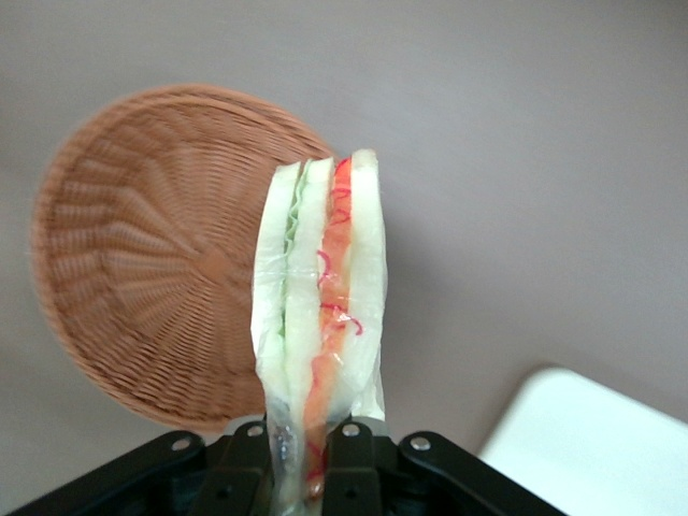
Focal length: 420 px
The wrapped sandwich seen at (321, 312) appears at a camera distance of 14.4cm.
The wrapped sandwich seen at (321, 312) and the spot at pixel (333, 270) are 1.7cm apart.
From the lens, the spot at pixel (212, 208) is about 36.8cm away.
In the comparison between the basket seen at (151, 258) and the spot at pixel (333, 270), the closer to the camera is the spot at pixel (333, 270).
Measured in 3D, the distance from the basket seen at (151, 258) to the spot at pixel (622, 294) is 43.3cm.
